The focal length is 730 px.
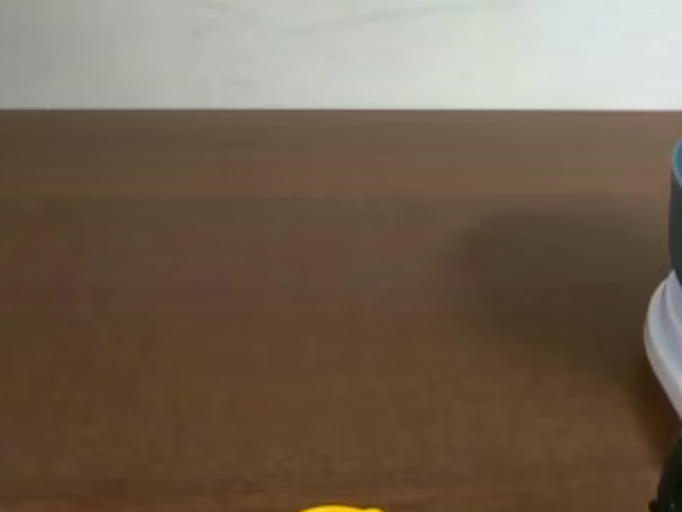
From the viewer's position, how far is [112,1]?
1.847ft

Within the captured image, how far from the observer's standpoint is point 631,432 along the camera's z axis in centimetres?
32.7

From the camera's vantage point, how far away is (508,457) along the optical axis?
0.315 m

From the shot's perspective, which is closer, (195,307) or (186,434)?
(186,434)

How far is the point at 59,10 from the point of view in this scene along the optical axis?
0.565 meters

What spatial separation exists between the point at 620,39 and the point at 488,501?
446 mm

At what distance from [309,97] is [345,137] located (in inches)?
2.62

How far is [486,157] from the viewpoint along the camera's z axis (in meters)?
0.549

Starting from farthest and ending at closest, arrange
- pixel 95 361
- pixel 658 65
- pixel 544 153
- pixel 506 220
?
pixel 658 65 > pixel 544 153 > pixel 506 220 > pixel 95 361

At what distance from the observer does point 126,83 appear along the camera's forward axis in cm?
60.2

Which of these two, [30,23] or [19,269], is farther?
[30,23]

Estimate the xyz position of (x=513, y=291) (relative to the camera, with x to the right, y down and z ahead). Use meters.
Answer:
(0.096, 0.020, 0.410)

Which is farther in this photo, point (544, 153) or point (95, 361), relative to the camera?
point (544, 153)

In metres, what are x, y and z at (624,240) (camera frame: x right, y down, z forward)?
(0.178, -0.010, 0.457)

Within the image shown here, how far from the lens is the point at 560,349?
1.220ft

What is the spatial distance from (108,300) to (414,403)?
0.176 m

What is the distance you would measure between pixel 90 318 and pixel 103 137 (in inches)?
8.91

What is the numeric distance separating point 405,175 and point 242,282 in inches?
6.54

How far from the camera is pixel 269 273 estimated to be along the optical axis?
1.376 feet

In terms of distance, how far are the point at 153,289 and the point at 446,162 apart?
244mm

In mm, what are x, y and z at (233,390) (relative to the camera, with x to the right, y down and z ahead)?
(-50, 62, 343)

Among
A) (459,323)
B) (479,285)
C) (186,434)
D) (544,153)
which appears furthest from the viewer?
(544,153)

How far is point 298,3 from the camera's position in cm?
57.0
